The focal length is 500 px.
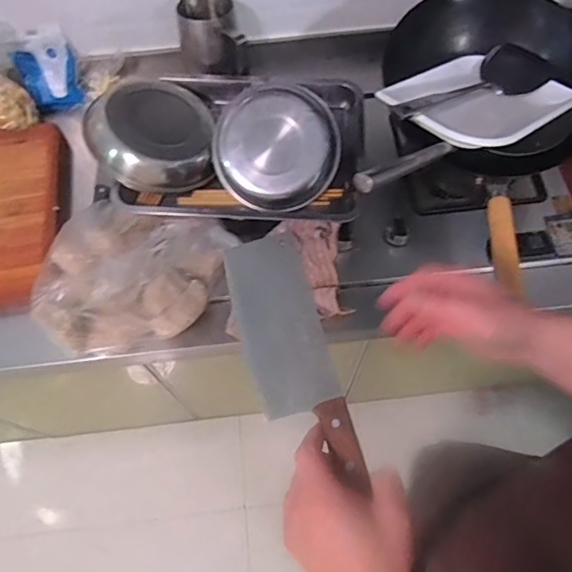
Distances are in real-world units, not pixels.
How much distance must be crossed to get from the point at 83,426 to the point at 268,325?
3.298 feet

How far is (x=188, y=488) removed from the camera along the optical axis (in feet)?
4.653

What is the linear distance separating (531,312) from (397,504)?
0.207 m

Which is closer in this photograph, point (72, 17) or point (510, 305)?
point (510, 305)

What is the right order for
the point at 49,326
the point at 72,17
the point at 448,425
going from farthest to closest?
the point at 448,425
the point at 72,17
the point at 49,326

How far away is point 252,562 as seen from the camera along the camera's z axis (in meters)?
1.384

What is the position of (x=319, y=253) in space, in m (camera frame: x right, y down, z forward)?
(0.053, -0.052, 0.803)

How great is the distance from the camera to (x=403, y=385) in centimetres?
142.5

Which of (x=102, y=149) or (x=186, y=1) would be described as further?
(x=186, y=1)

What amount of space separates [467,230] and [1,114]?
34.54 inches

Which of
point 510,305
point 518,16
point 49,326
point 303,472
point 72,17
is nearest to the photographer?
point 303,472

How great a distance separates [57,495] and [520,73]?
152.0 cm

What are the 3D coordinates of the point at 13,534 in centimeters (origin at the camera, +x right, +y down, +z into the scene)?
(-75.3, 68.7, 139.5)

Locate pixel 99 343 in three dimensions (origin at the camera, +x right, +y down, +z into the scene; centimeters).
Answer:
(-26.9, 8.3, 72.6)

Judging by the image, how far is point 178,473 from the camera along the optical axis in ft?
4.652

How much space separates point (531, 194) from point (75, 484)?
1354 mm

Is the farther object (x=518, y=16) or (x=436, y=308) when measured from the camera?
(x=518, y=16)

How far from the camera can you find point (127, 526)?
1.420 metres

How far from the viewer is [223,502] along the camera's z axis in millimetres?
1403

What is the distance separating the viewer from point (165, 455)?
1.412m

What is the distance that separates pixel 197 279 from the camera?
2.470ft

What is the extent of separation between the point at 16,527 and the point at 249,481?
664 mm

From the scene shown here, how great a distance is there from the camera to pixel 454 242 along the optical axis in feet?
3.320
